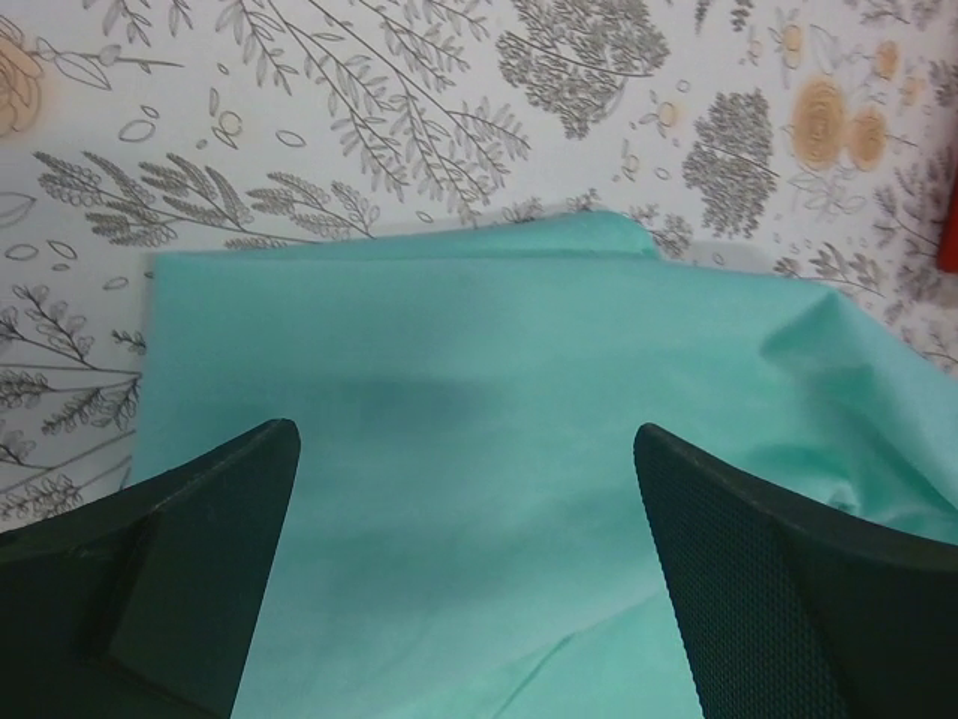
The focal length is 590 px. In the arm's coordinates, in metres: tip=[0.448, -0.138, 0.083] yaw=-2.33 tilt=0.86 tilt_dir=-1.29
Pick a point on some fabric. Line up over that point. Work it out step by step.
Fabric: at (467, 572)
Spot straight below the gripper: (396, 403)
Error right in the image ≈ 0.020 m
Error up in the image ≈ -0.058 m
Image right, in the arm's axes = (cos(yaw), sin(yaw)) = (cos(-2.33), sin(-2.33)) = (-0.688, -0.725)
Image up, in the arm's axes = (-sin(yaw), cos(yaw)) = (0.725, -0.688)
Move = error right · image right + error up · image up = 0.020 · (-0.688, -0.725) + (-0.058) · (0.725, -0.688) = (-0.056, 0.025) m
New position = tip + move = (0.448, -0.138) + (-0.056, 0.025) = (0.392, -0.113) m
Distance to move = √((-0.056)² + 0.025²) = 0.061 m
Lined up already (within 0.02 m)? 0.061 ≥ 0.02, so no
